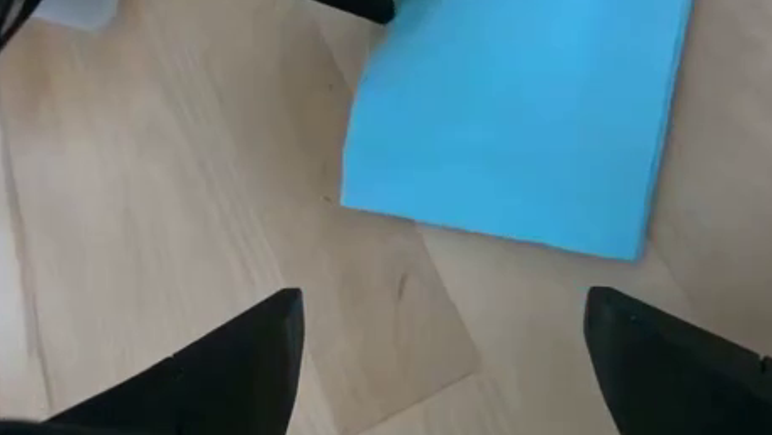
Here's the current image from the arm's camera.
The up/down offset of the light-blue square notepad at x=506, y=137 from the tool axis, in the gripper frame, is 28mm up.
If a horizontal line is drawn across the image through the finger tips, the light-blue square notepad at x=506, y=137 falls above it.
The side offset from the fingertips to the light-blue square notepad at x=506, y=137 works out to 17mm right.
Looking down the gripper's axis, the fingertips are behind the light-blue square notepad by 31mm.
